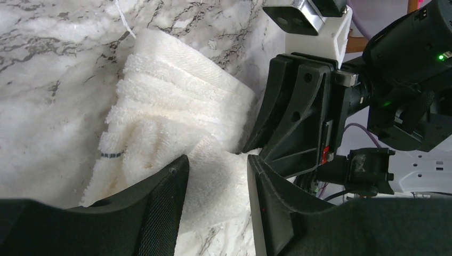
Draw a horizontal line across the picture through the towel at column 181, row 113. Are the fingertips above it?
no
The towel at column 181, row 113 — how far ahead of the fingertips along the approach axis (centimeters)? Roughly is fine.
3 centimeters
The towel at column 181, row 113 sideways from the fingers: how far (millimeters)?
left: 25 millimeters
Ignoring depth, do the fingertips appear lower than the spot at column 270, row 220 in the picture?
no
